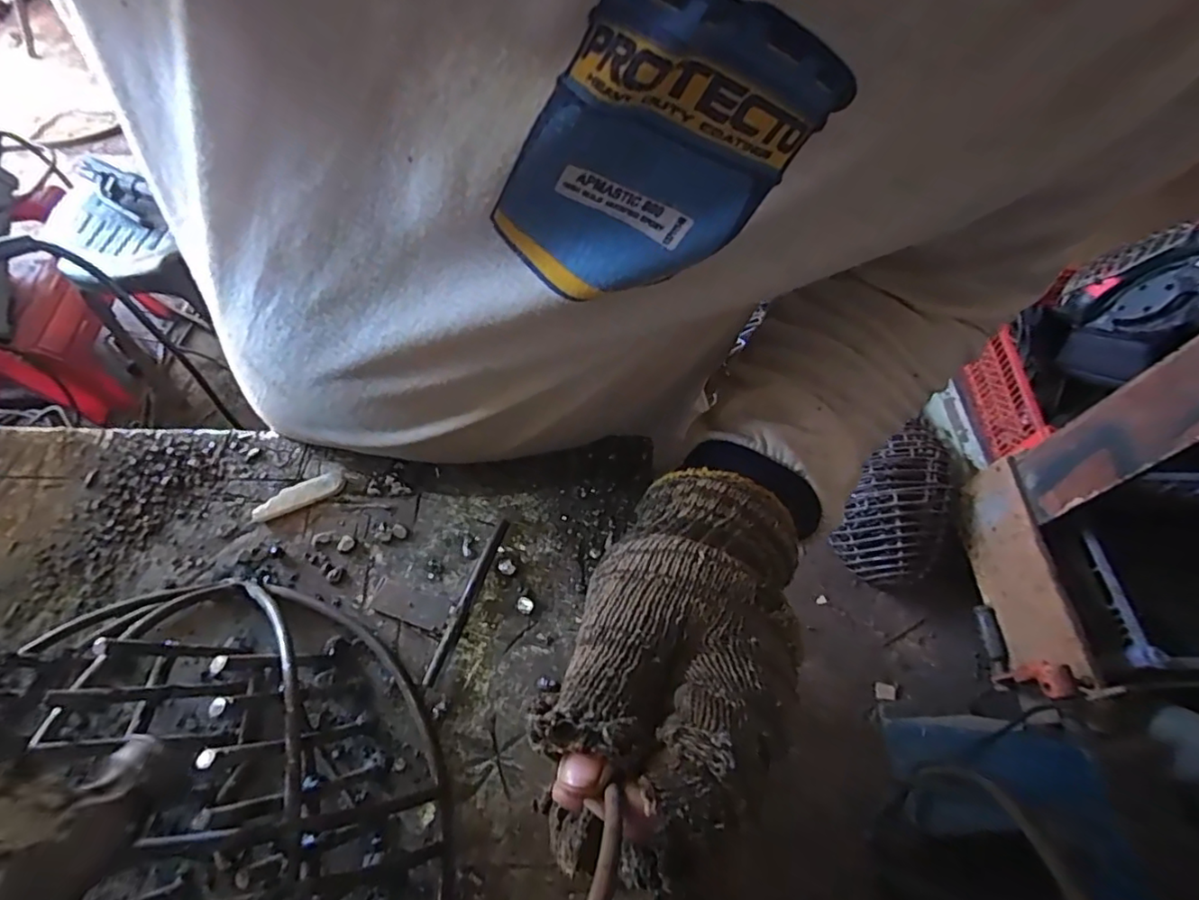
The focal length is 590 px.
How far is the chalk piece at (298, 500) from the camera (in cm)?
32.1
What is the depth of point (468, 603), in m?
0.292
